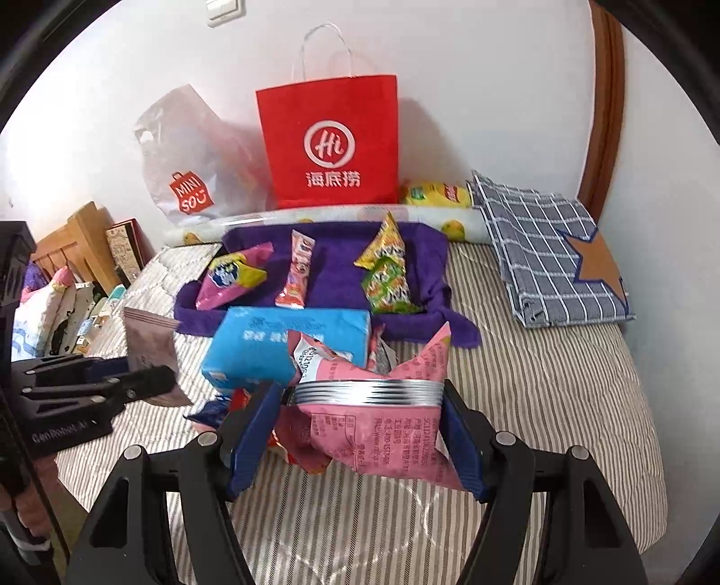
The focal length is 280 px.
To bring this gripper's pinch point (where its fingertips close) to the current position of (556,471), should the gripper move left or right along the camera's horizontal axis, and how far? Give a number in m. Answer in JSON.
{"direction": "right", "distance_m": 0.059}

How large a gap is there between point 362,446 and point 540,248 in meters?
0.428

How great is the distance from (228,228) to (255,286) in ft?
0.611

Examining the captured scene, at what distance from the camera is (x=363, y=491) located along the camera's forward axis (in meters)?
0.203

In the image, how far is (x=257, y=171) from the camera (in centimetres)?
47.7

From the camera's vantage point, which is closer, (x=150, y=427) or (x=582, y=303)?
(x=150, y=427)

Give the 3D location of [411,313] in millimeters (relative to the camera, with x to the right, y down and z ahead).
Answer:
(62, 0, 309)

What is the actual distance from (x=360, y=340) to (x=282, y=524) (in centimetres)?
18.3

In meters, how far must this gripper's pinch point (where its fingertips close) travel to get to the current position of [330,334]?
0.123

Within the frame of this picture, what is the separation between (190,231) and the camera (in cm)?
46.4

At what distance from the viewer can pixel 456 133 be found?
446 mm

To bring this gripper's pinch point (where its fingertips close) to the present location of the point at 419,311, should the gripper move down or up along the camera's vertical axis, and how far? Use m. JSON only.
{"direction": "up", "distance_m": 0.038}

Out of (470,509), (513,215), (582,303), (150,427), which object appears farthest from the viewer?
(513,215)

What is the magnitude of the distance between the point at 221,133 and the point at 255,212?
177 millimetres

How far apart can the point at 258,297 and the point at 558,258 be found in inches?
18.36

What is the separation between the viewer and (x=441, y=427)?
0.096 meters

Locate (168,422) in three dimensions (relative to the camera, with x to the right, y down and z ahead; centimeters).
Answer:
(-21.3, 12.4, 24.3)

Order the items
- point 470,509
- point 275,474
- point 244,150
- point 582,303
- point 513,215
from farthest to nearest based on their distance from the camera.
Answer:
point 244,150
point 513,215
point 582,303
point 275,474
point 470,509

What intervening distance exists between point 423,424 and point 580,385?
0.301 m

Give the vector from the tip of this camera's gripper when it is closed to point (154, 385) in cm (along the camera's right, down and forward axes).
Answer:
(-12.7, 0.9, 0.6)

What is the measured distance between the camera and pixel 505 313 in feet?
1.097

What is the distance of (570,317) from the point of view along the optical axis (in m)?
0.290

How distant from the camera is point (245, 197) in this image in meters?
0.468

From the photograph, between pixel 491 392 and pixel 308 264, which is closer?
pixel 491 392

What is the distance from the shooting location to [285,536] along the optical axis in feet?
0.570

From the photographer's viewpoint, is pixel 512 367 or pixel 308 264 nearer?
pixel 512 367

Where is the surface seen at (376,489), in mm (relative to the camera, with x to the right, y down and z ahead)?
(18, 153, 204)
